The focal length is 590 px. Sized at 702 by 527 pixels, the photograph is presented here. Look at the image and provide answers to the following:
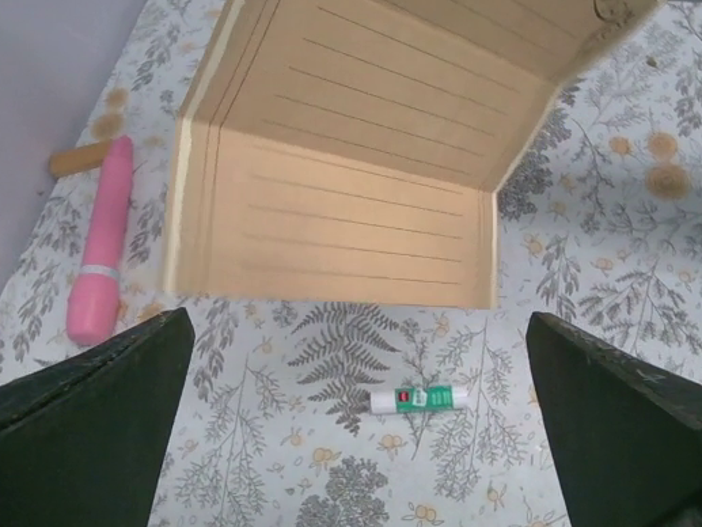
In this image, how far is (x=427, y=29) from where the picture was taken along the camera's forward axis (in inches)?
8.74

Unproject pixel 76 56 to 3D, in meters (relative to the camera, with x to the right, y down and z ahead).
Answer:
(-0.318, -0.240, 0.674)

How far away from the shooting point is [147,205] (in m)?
0.631

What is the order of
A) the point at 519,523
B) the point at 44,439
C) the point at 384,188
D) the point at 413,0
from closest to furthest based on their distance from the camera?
the point at 44,439 < the point at 413,0 < the point at 384,188 < the point at 519,523

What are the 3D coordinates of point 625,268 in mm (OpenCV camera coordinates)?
(247, 4, 518)

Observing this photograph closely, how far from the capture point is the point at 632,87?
0.588 m

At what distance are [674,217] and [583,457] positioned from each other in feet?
1.621

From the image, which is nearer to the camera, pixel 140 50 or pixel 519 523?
pixel 519 523

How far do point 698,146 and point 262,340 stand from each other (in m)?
0.457

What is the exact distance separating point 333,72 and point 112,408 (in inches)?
6.06

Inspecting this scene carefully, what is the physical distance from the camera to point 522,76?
261mm

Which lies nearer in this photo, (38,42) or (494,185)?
(494,185)

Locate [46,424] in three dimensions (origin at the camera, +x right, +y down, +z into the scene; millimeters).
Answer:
(-44, 23, 85)

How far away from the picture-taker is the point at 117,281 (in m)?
0.584

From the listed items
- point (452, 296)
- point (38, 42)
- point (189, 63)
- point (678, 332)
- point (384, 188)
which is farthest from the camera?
point (189, 63)

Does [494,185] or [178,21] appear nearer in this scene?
[494,185]

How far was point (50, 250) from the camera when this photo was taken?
2.066 feet

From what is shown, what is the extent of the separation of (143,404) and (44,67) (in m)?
0.636

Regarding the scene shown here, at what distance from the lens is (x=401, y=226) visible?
0.897 ft

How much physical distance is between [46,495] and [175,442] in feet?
1.548

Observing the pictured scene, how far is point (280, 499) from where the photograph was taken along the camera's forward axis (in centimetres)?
49.1

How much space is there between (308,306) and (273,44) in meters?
0.372

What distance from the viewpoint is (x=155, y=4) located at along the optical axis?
2.471 ft
